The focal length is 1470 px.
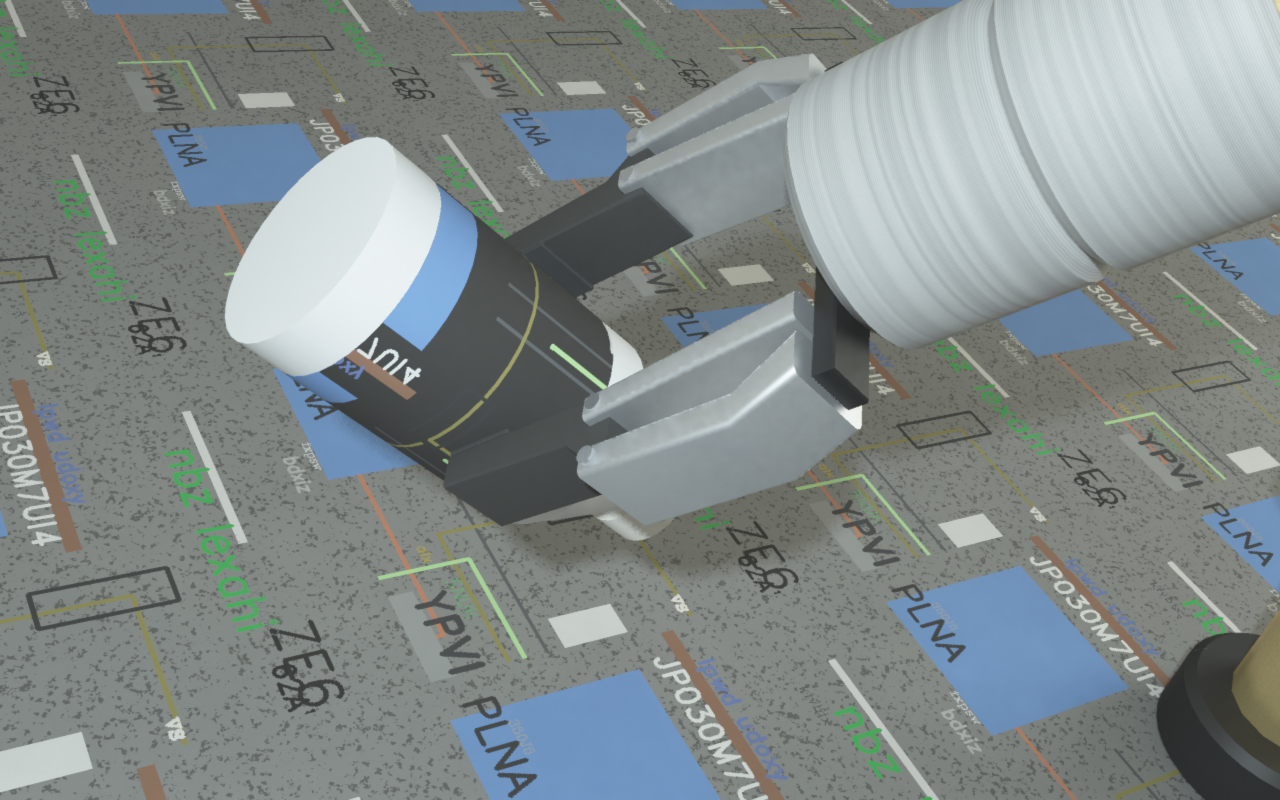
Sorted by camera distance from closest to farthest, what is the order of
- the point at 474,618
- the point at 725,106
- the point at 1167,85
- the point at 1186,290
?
the point at 1167,85 → the point at 725,106 → the point at 474,618 → the point at 1186,290

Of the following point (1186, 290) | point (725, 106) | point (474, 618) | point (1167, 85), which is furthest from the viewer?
point (1186, 290)

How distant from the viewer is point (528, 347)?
37.3 centimetres

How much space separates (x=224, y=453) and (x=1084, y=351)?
1.701 ft

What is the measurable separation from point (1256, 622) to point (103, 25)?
754mm

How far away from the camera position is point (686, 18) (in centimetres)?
114.2

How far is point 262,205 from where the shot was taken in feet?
2.665

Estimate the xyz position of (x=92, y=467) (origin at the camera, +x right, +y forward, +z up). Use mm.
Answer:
(-234, 631, -29)

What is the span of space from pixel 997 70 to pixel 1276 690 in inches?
16.64

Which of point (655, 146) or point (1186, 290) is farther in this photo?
point (1186, 290)

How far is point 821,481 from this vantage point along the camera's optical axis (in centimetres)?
74.1

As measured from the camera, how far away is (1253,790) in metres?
0.612

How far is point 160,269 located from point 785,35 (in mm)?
590

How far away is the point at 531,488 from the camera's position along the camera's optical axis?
0.367 m

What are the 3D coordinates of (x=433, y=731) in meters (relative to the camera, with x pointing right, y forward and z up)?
(-0.079, 0.567, -0.127)

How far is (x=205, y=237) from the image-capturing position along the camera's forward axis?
77.7cm

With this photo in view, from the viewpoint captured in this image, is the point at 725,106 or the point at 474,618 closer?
the point at 725,106

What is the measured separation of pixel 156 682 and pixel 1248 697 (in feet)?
1.467

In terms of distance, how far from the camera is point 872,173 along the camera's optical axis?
30.1 centimetres

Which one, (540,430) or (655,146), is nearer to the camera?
(540,430)

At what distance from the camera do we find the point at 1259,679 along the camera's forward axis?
0.622 m

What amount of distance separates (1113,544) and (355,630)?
393mm

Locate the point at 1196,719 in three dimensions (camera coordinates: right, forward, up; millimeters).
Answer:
(237, 629, -136)
